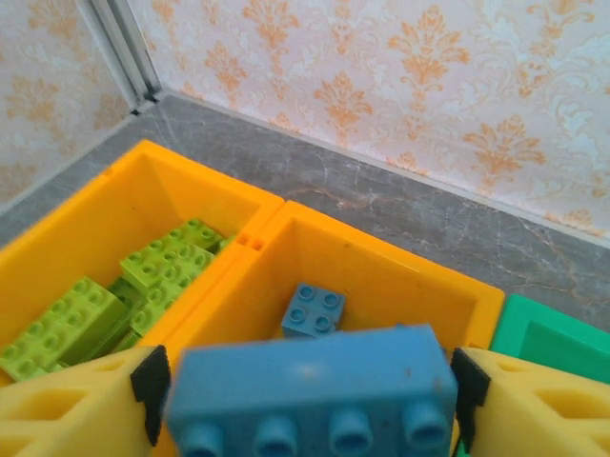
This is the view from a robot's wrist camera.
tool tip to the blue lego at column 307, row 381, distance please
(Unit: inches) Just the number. 0.8
